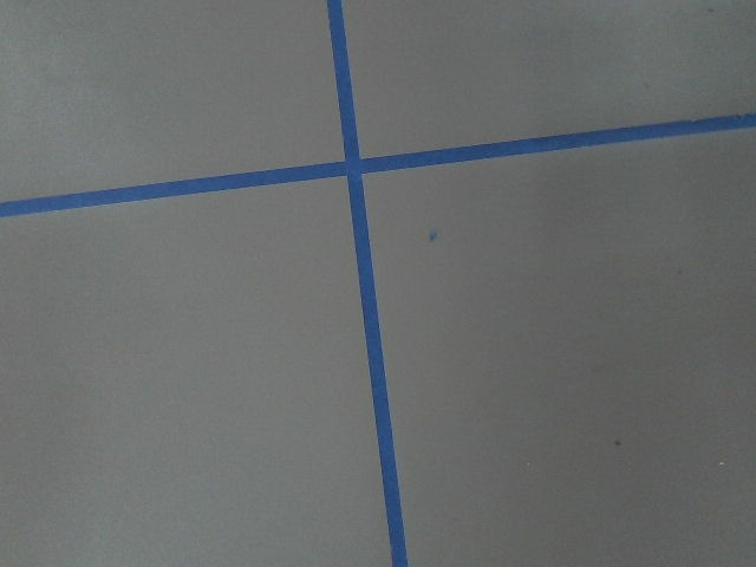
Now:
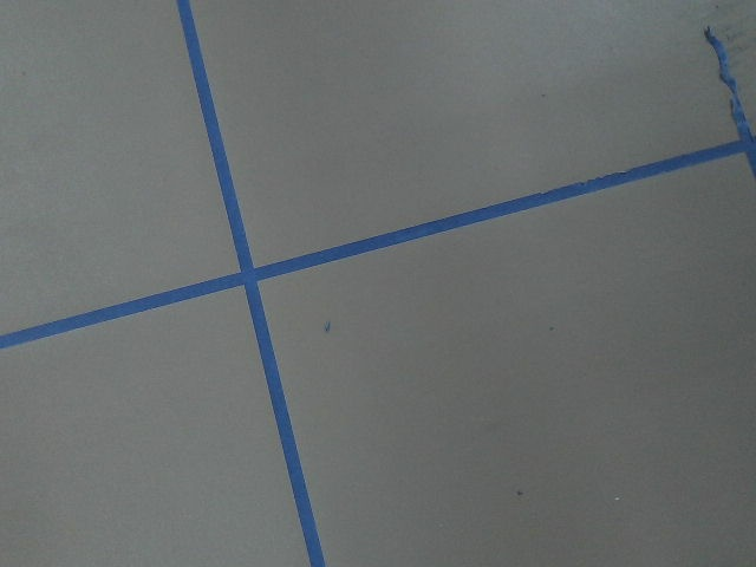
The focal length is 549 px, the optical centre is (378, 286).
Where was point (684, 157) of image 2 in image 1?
out of view
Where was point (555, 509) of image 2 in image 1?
[653, 465]
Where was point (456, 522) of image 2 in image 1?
[544, 463]
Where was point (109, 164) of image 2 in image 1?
[213, 21]
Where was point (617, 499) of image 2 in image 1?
[721, 464]
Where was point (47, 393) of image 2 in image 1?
[120, 263]
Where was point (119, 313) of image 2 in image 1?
[207, 187]
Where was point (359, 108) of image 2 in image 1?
out of view
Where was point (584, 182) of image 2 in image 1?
[741, 115]
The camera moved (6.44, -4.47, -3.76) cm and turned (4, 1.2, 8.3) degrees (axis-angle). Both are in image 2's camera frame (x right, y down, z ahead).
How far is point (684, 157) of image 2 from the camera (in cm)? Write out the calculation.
Same point in image 1: out of view, so can't triangulate
Depth by eye ≈ 42.9 cm
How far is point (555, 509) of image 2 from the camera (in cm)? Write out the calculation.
Same point in image 1: (653, 465)
Lens distortion: small
Without the rotation = (653, 465) rotated by (-4, -1.2, -8.3) degrees = (671, 464)
Disparity in x = 671 − 555 = 116 px
Pixels from centre = 671 − 378 = 293 px
Depth = (focal length × move right − pixels from centre × move ahead) ÷ disparity = (549 × 6.44 − 293 × (-3.76)) ÷ 116 = (3535.56 − (-1101.68)) ÷ 116 = 4637.24 ÷ 116 = 40.0 cm
